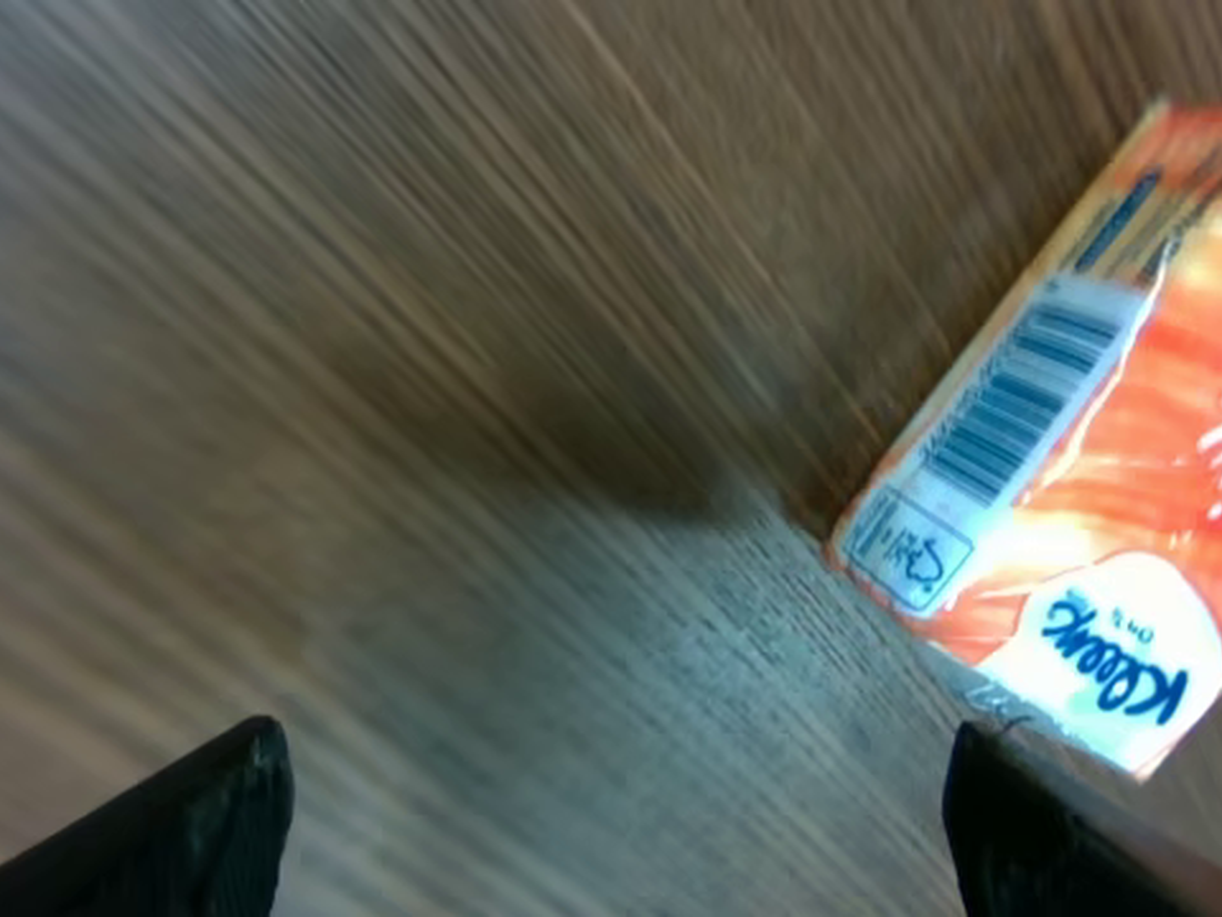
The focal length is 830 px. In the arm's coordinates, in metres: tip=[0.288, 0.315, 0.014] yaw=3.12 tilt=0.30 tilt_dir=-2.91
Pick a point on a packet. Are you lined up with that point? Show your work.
Packet: pixel (1154, 454)
Spot straight below the gripper: (572, 654)
Error right in the picture ~ 0.061 m
Error up in the picture ~ 0.033 m
Picture right, in the arm's axes = (cos(yaw), sin(yaw)) = (cos(3.12), sin(3.12)) = (-1.000, 0.022)
Picture up, in the arm's axes = (-sin(yaw), cos(yaw)) = (-0.022, -1.000)
Move = error right * picture right + error up * picture up = 0.061 * (-1.000, 0.022) + 0.033 * (-0.022, -1.000) = (-0.062, -0.032) m
Goal = tip + move = (0.288, 0.315) + (-0.062, -0.032) = (0.226, 0.283) m
Length of the move = sqrt((-0.062)**2 + (-0.032)**2) = 0.070 m
Lined up (within 0.02 m)? 0.070 >= 0.02, so no
